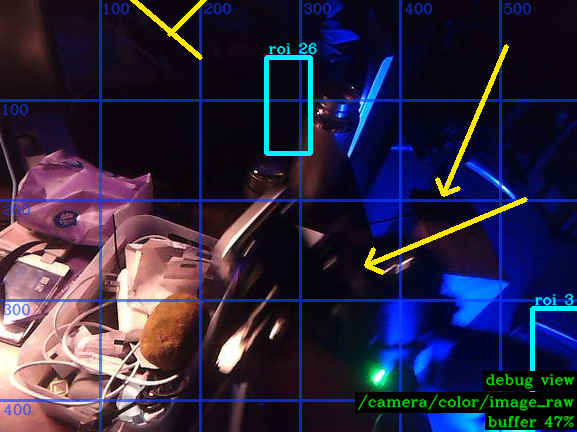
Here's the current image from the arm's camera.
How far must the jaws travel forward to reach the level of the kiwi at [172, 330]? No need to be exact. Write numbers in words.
twenty-three centimetres
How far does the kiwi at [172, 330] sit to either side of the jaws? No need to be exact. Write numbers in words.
left: nine centimetres
